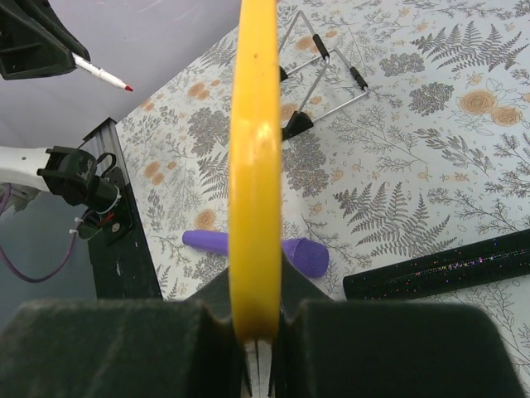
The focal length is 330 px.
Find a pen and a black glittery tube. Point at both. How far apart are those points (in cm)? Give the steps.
Pen: at (84, 64), depth ≈ 29.5 cm
Black glittery tube: at (498, 259), depth ≈ 29.8 cm
Gap across the image ≈ 42.2 cm
Depth gap = 29.8 − 29.5 = 0.3 cm
Straight-line distance = √(gap across the image² + depth gap²) = √(42.2² + 0.3²) = 42.2 cm
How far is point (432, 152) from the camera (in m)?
0.42
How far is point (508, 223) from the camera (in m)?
0.34
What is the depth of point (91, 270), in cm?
60.4
